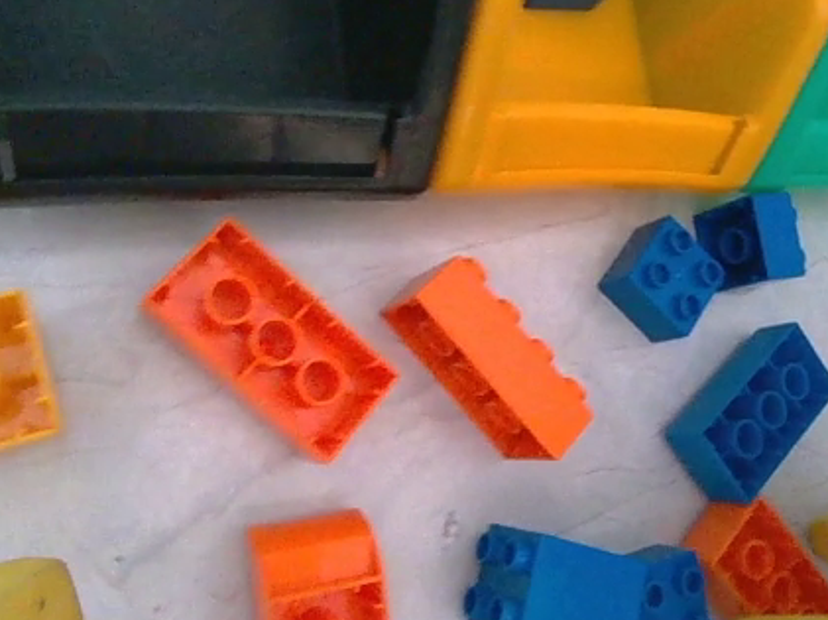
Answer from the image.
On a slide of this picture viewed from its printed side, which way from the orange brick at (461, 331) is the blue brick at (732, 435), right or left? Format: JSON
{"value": "right"}
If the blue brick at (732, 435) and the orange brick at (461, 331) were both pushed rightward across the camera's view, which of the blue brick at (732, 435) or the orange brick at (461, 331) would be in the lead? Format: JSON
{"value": "the blue brick"}
